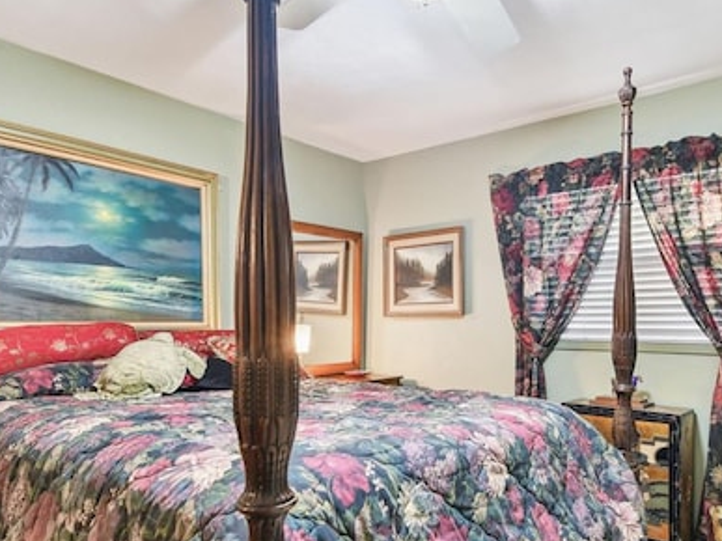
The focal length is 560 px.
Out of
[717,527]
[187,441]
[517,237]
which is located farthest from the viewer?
[517,237]

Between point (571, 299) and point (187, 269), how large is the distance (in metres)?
2.35

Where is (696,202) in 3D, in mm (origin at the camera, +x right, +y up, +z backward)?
(1814, 368, -2891)

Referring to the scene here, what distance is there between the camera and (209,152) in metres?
3.79

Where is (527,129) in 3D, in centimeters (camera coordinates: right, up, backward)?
(113, 94, -376)

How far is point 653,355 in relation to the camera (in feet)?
9.93

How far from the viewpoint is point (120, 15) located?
2.71 metres

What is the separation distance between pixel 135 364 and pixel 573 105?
2846 mm

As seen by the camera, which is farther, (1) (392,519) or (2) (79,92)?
(2) (79,92)

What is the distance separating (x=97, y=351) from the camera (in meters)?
2.86

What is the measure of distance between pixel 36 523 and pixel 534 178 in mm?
3149

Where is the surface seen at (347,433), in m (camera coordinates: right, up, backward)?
(-0.03, -0.46, -1.54)

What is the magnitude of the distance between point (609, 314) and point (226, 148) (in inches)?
105

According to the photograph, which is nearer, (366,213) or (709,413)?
(709,413)

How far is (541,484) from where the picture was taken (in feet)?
5.28

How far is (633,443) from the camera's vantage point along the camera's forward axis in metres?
2.06

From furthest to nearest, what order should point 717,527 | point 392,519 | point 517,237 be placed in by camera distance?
point 517,237 → point 717,527 → point 392,519

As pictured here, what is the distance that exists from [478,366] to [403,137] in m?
1.76

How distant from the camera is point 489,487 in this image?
4.76ft

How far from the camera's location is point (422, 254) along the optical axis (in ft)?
14.0

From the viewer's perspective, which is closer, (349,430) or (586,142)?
(349,430)

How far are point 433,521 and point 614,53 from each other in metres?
2.50

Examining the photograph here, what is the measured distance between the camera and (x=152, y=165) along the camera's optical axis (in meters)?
3.47
